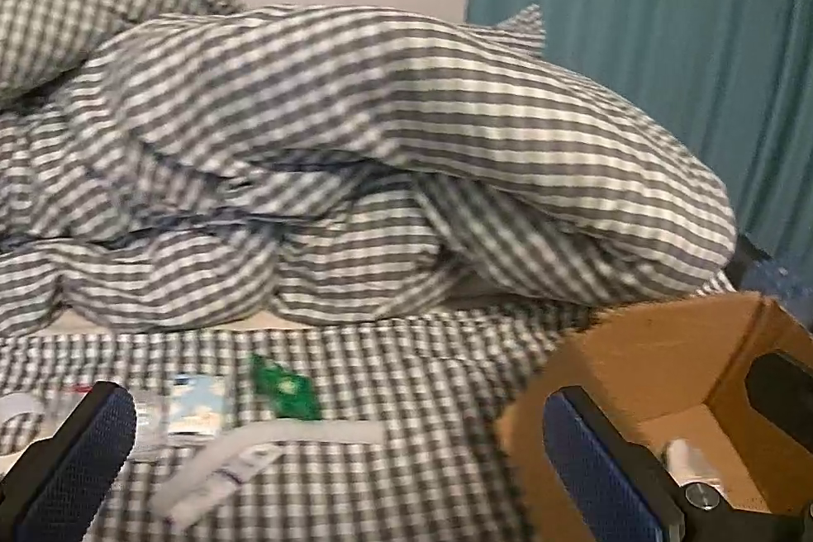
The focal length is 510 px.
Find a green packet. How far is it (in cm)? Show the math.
Location: (290, 392)
Opposite edges: (252, 375), (320, 410)
Size in the image = √((320 − 252)² + (410 − 375)²) = 76 px
Physical size ≈ 6.8 cm
Distance = focal length × physical size ÷ size in the image = 510 × 6.8 ÷ 76 = 45.6 cm
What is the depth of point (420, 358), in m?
0.504
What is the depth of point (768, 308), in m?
0.351
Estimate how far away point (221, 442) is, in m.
0.406
